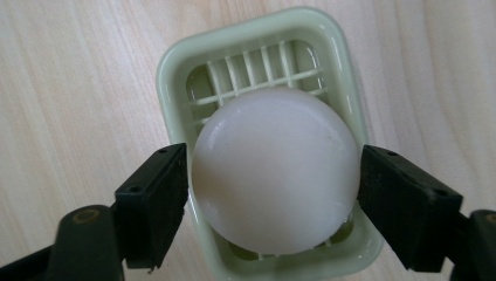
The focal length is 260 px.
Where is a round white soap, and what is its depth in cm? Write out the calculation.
Position in the image: (276, 169)
Edges: (192, 170), (358, 170)
Apparent span = 358 − 192 = 166 px
Real span ≈ 5.0 cm
Depth = focal length × real span / apparent span = 260 × 5.0 / 166 = 7.8 cm
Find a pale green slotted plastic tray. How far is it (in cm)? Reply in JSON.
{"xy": [283, 49], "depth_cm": 11.8}
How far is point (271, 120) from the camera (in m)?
0.073
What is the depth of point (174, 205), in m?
0.081
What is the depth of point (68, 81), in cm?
14.8
